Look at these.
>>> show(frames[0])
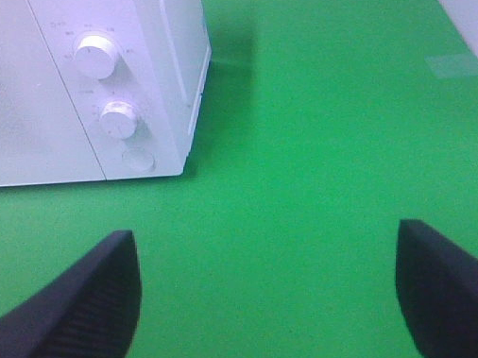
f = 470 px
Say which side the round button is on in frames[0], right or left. Left
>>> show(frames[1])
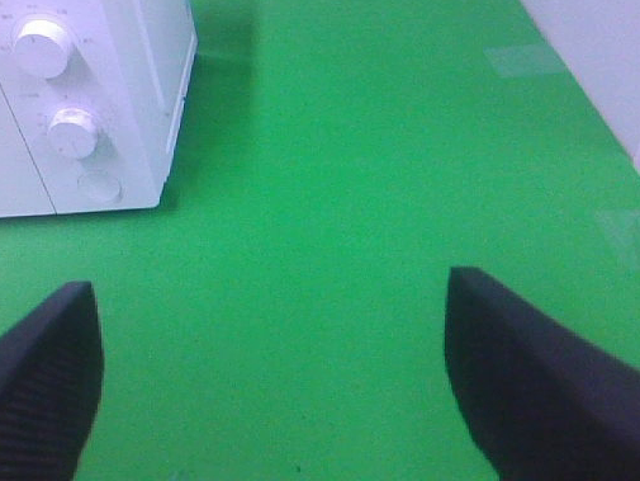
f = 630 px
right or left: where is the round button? Left
